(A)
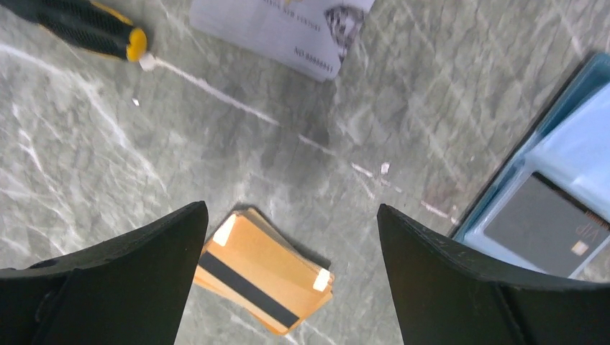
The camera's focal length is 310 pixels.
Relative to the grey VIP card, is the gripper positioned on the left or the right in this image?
left
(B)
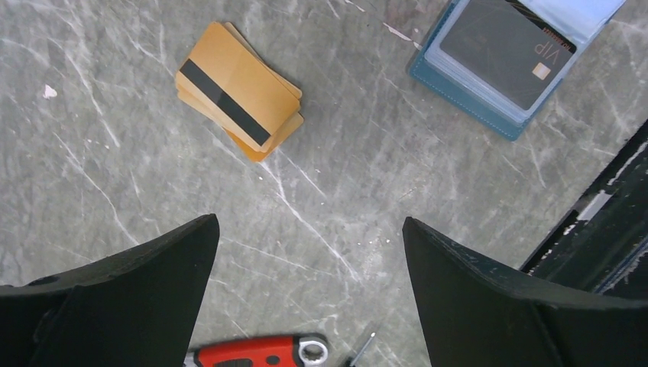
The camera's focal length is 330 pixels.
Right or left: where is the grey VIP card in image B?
right
